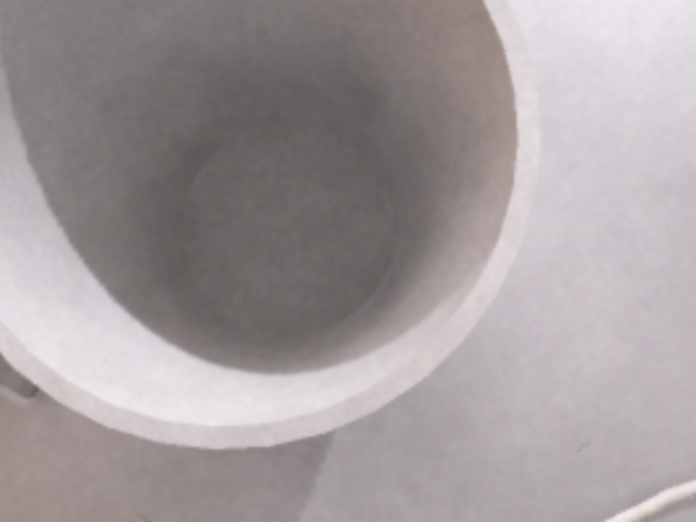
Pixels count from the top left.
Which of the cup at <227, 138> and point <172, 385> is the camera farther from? the cup at <227, 138>
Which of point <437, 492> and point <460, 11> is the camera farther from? point <437, 492>
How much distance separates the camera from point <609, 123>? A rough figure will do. 21 centimeters
